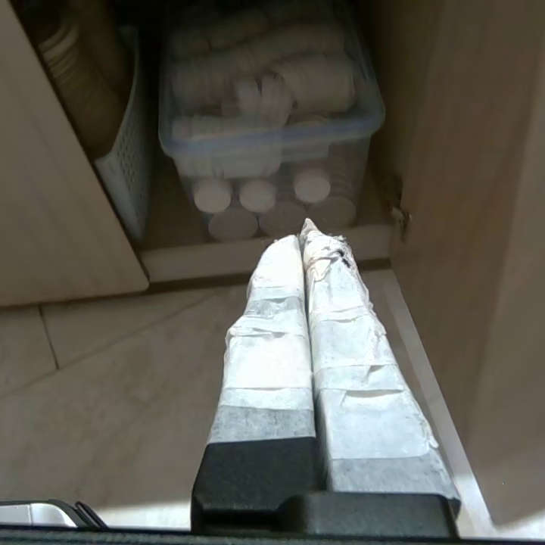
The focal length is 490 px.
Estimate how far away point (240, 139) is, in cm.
62.3
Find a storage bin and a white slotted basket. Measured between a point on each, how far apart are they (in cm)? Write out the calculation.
Storage bin: at (272, 110), depth ≈ 69.9 cm
White slotted basket: at (124, 167), depth ≈ 72.4 cm
Gap across the image ≈ 23.1 cm
Depth gap = 72.4 - 69.9 = 2.5 cm
Distance = sqrt(gap across the image^2 + depth gap^2) = sqrt(23.1^2 + 2.5^2) = 23.2 cm
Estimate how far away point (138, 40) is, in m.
0.825
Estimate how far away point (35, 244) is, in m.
0.694
